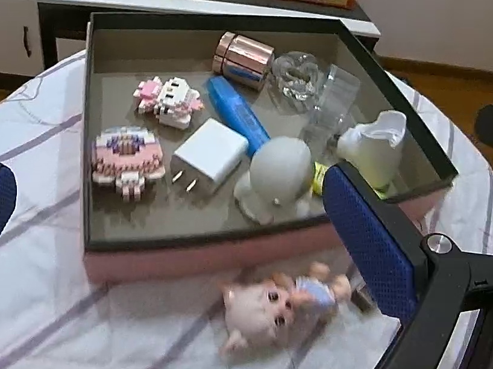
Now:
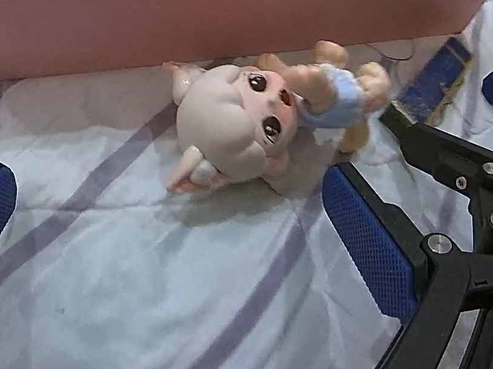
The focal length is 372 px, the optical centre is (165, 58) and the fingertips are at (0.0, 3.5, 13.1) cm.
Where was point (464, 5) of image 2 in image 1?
[426, 204]
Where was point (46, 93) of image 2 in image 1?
[140, 292]
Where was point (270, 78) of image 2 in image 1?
[280, 294]
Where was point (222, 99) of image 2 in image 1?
[254, 310]
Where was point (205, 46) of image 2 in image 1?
[241, 263]
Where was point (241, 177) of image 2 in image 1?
[261, 344]
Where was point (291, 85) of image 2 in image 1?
[292, 298]
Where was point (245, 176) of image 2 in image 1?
[263, 344]
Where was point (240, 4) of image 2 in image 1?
[266, 247]
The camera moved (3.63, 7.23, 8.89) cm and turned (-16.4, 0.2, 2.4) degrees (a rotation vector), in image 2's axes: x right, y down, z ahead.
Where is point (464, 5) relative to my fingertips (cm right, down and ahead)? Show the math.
In image 1: (426, 204)
Lens distortion: too large to triangulate
Estimated depth ≈ 16.3 cm
Right of the camera ≈ 17.5 cm
Down from the camera ≈ -3.1 cm
Offset = (right, down, depth) − fingertips = (17.5, -3.1, 16.3) − (0.0, 3.5, 13.1) = (17.5, -6.6, 3.2) cm
Between the fingers? no
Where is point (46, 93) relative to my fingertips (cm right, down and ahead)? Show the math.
In image 1: (140, 292)
Lens distortion: large, but it mostly cancels out here
Without the rotation = (140, 292) rotated by (16.4, -0.2, -2.4) degrees = (148, 164)
Parallax in x = 148 − 46 = 102 px
Pixels from centre = 148 − 165 = -17 px
Depth = (focal length × move right − pixels from centre × move ahead) / parallax = (372 × 3.63 − (-17) × 8.89) / 102 = (1350.36 − (-151.13)) / 102 = 1501.49 / 102 = 14.7 cm
Right of the camera ≈ -4.9 cm
Down from the camera ≈ 1.4 cm
Offset = (right, down, depth) − fingertips = (-4.9, 1.4, 14.7) − (0.0, 3.5, 13.1) = (-4.9, -2.1, 1.6) cm
Between the fingers? no
